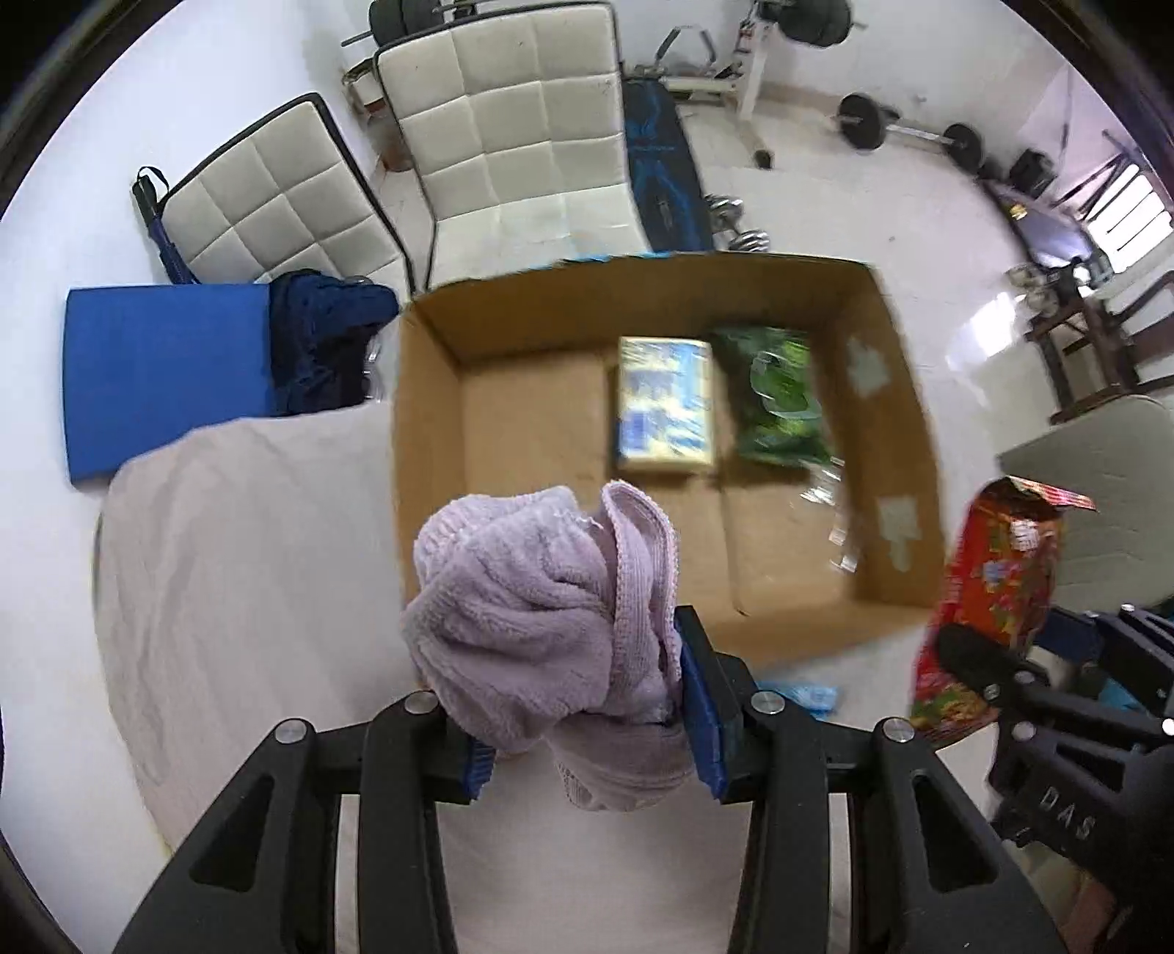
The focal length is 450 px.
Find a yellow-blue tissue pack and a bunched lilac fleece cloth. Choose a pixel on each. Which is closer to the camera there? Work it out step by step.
Yellow-blue tissue pack: pixel (663, 399), depth: about 30.1 cm
Bunched lilac fleece cloth: pixel (542, 610), depth: about 8.5 cm
Comparison: 8.5 < 30.1
Closer to the camera: bunched lilac fleece cloth
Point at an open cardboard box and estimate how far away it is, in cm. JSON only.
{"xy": [434, 411], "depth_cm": 30.0}
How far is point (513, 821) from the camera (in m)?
0.298
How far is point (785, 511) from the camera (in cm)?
33.1
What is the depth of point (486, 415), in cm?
35.2
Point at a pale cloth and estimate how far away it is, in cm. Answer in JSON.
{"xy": [234, 572], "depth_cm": 34.1}
